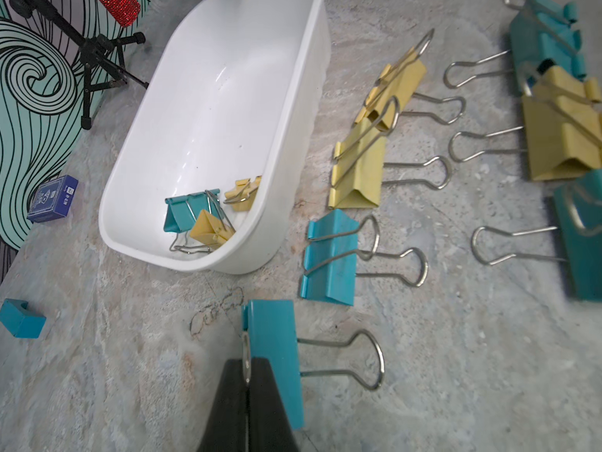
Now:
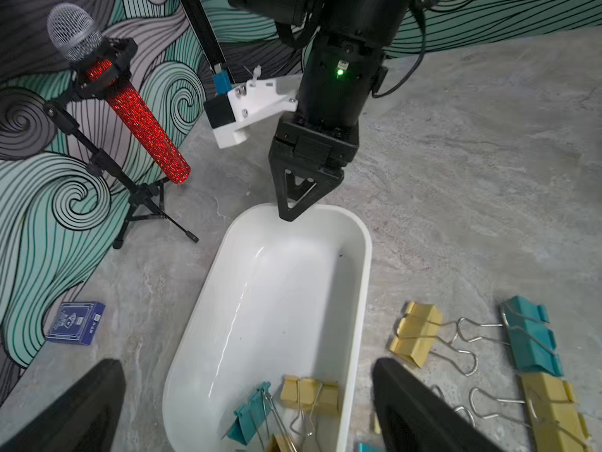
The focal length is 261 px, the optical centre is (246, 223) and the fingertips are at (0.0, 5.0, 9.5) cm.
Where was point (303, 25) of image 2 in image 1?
out of view
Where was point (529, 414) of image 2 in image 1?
[526, 136]
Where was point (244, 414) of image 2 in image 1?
[177, 203]
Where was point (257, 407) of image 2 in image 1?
[197, 202]
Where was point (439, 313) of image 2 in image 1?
[422, 68]
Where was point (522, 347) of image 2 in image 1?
[528, 38]
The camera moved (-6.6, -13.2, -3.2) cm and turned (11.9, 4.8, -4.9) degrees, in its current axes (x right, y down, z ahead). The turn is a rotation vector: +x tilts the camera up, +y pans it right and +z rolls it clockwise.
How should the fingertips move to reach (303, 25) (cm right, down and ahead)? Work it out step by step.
Match in image 1: out of view, so can't triangulate
Depth by eye ≈ 20.4 cm
Right of the camera ≈ 4.5 cm
Down from the camera ≈ -14.6 cm
From the fingertips = (right, down, depth) − fingertips = (4.5, -14.6, 20.4) − (0.0, 5.0, 9.5) = (4.5, -19.6, 10.9) cm
Between the fingers? no
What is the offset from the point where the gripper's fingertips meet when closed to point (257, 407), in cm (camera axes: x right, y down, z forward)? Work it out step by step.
Match in image 1: (197, 202)
Lens distortion: small, but non-square pixels can throw off triangulation
Depth by eye ≈ 23.4 cm
Right of the camera ≈ 1.0 cm
Down from the camera ≈ 15.4 cm
From the fingertips = (right, down, depth) − fingertips = (1.0, 15.4, 23.4) − (0.0, 5.0, 9.5) = (1.0, 10.4, 13.9) cm
Between the fingers? no
